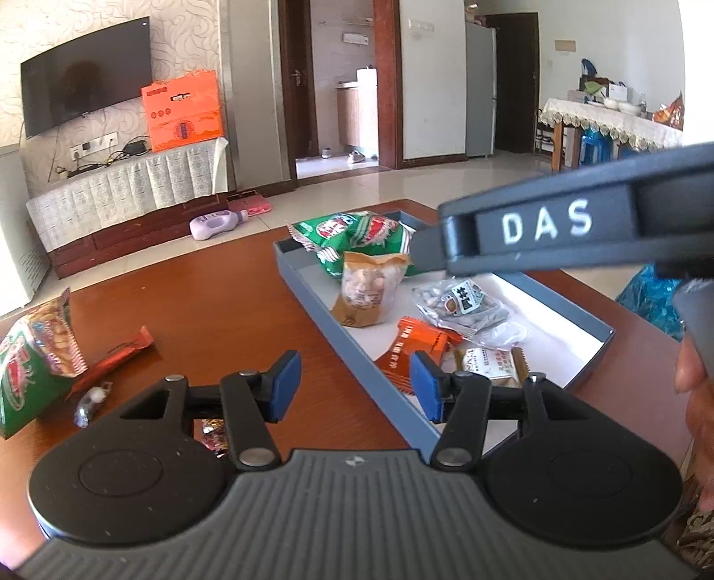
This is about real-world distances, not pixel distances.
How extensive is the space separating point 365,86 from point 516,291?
3155 mm

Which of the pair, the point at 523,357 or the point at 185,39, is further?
the point at 185,39

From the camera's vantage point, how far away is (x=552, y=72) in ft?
9.69

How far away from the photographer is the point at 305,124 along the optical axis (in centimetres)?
326.1

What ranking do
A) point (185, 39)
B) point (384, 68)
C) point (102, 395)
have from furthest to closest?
point (384, 68) → point (185, 39) → point (102, 395)

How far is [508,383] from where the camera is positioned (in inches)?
7.61

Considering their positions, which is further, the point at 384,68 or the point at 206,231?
the point at 384,68

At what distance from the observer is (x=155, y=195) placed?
57.68 inches

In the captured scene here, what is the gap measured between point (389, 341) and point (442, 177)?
8.015 feet

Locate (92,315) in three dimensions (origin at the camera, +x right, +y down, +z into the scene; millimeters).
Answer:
(-323, 41, 309)

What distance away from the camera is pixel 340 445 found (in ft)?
0.63

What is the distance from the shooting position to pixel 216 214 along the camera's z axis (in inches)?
65.08

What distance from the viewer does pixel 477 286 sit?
0.32 m

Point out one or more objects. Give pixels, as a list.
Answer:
- green bag (31, 357)

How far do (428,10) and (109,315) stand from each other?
10.057 feet

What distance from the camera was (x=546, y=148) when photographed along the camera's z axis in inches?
137.53

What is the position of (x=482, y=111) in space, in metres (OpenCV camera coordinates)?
(1.283, -1.735, 2.889)

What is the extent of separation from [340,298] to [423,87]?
9.114 feet
